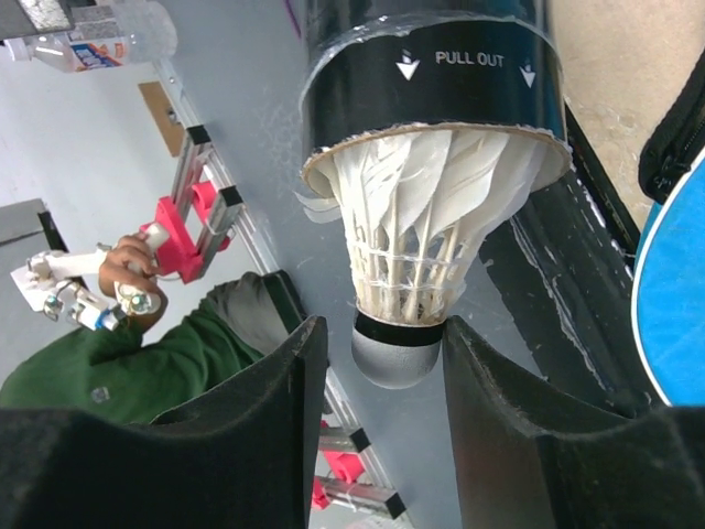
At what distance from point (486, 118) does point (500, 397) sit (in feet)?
0.176

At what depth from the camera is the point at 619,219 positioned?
28.5 cm

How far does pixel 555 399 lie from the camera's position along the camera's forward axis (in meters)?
0.078

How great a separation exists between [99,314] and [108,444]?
0.997 m

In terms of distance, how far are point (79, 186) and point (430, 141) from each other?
2784 millimetres

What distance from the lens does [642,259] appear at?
0.860 feet

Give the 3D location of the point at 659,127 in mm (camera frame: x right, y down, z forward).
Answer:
(165, -74, 244)

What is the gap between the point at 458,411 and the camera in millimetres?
109

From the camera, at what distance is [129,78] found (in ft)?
8.984

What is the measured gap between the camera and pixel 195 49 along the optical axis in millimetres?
672

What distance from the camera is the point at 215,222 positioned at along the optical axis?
31.88 inches

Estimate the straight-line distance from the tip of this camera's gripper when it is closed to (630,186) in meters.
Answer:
0.209

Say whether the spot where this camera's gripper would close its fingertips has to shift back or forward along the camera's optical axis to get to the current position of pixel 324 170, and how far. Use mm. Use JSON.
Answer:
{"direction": "back", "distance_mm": 28}

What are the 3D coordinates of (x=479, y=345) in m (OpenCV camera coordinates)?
(0.030, 0.019, 0.110)

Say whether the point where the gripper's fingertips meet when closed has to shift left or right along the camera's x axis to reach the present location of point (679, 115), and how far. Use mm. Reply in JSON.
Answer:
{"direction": "right", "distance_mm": 156}

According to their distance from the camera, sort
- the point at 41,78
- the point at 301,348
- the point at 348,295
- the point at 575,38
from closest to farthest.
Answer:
the point at 301,348 < the point at 575,38 < the point at 348,295 < the point at 41,78

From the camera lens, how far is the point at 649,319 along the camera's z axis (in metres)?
0.271

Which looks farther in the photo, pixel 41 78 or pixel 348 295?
pixel 41 78

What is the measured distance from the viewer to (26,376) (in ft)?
3.728

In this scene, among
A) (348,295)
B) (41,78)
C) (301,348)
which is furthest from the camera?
(41,78)

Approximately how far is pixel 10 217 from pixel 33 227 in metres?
0.099

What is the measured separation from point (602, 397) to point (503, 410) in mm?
322

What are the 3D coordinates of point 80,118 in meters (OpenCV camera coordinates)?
(-1.394, -0.752, 2.574)

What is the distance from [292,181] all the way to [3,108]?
8.299 feet

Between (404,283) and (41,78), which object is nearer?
(404,283)

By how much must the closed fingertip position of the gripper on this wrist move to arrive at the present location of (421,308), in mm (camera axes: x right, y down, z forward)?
(8, -6, -24)

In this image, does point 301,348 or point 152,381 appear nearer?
point 301,348
